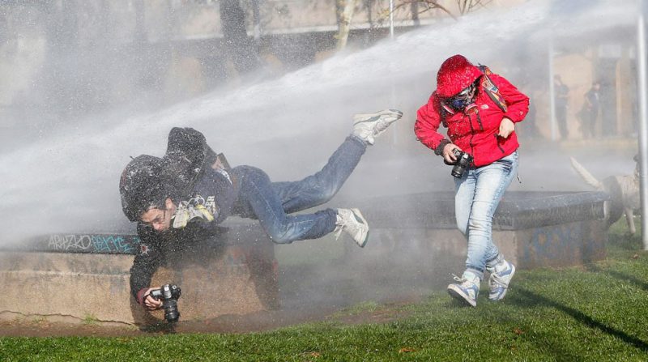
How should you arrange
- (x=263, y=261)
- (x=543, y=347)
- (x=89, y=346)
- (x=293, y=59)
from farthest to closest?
(x=293, y=59)
(x=263, y=261)
(x=89, y=346)
(x=543, y=347)

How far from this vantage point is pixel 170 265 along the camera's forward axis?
23.9ft

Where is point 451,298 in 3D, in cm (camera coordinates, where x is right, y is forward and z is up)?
(111, 727, -102)

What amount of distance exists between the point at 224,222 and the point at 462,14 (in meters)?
11.9

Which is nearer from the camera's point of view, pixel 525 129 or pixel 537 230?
pixel 537 230

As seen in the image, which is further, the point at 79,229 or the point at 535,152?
the point at 535,152

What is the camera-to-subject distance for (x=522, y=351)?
497 cm

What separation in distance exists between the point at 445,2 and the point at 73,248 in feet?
56.6

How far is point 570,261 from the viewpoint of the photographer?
353 inches

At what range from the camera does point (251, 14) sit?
2170 cm

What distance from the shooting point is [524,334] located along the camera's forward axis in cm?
539

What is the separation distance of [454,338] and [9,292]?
464 cm

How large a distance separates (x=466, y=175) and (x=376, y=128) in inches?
65.6

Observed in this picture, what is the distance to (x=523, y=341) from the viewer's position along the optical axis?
206 inches

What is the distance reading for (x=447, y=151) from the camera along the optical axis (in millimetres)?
6512

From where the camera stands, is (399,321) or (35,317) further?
(35,317)

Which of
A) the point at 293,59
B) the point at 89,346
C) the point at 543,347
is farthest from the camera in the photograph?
the point at 293,59

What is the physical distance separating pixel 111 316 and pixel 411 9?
54.4ft

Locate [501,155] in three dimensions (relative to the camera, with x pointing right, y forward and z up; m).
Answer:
(1.42, 6.68, 0.20)

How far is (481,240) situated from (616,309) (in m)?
1.18

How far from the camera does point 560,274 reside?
809 centimetres

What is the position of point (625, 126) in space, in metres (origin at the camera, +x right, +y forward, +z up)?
(10.43, 28.92, 1.88)

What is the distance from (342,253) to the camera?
11258 mm
